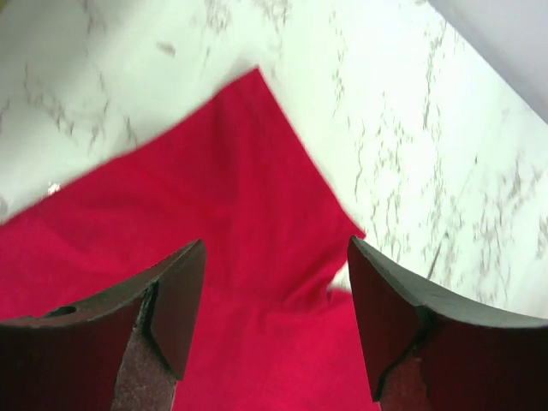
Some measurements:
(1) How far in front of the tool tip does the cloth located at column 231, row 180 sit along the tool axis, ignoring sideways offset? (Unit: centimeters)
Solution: 8.9cm or so.
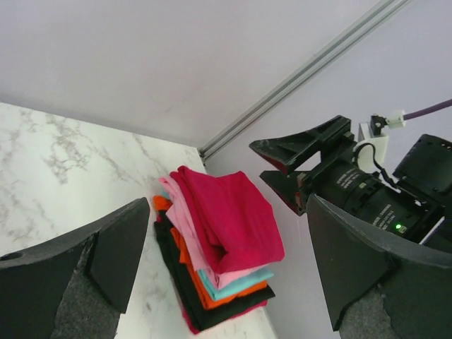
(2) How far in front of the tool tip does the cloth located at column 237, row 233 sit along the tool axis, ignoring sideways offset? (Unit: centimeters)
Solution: 14.1cm or so.
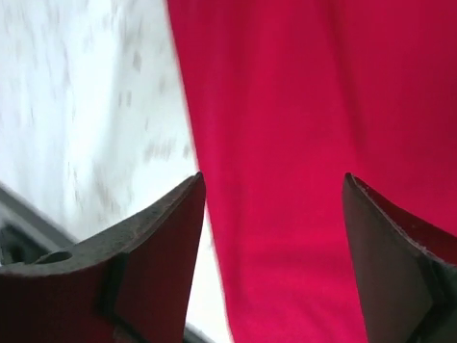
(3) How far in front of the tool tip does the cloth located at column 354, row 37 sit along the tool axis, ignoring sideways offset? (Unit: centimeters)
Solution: 9.6cm or so.
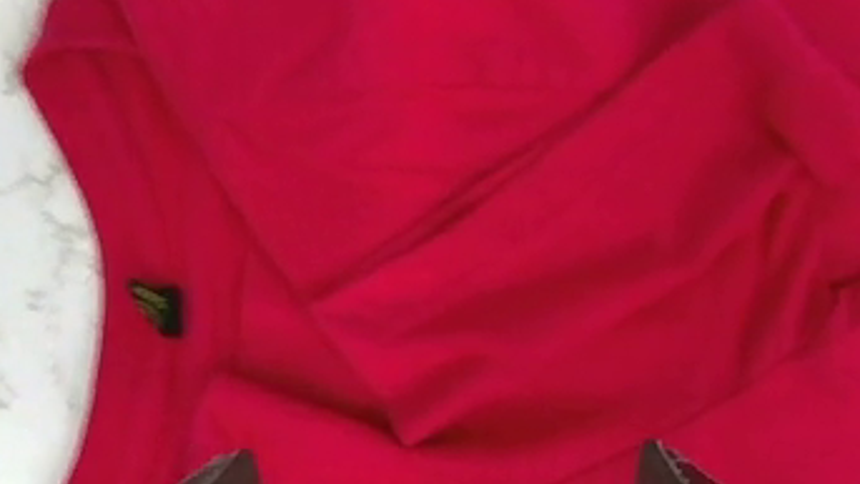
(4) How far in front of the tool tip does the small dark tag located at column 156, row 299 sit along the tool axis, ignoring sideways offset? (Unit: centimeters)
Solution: 12.2cm or so.
